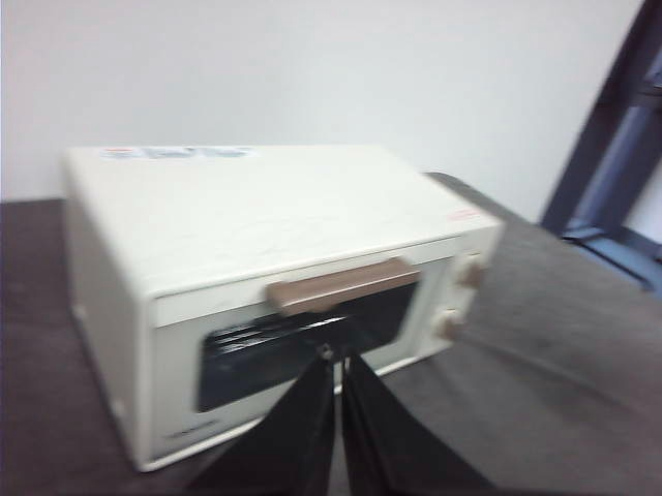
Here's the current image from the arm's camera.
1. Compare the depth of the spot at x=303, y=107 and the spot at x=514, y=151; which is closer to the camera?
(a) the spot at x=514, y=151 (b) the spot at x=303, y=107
b
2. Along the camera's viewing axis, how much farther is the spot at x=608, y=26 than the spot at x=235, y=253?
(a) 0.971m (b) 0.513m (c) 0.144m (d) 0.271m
a
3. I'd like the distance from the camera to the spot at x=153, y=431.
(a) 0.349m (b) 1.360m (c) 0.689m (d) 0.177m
a
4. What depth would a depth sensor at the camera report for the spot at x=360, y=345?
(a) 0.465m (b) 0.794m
a
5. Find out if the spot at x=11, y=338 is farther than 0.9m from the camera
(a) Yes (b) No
b
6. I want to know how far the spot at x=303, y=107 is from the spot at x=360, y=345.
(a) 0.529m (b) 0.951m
a
